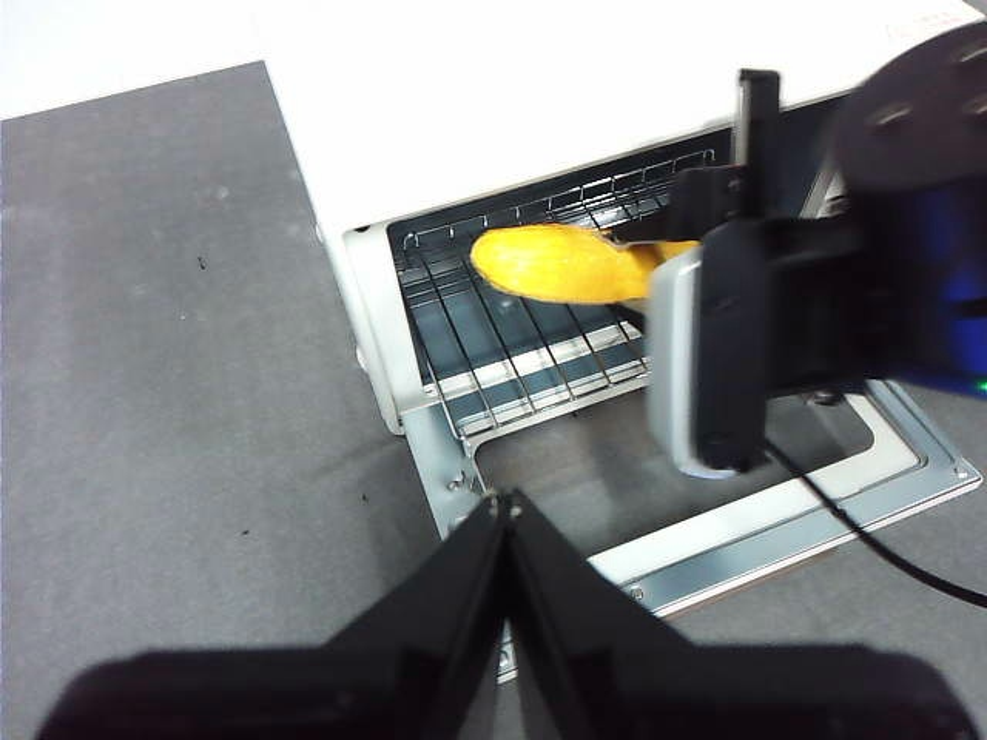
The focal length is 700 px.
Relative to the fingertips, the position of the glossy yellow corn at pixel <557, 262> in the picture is higher.
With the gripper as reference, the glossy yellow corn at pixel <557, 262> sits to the right.
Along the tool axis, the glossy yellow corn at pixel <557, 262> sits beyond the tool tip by 22 cm.
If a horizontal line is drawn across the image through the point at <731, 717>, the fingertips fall above it.
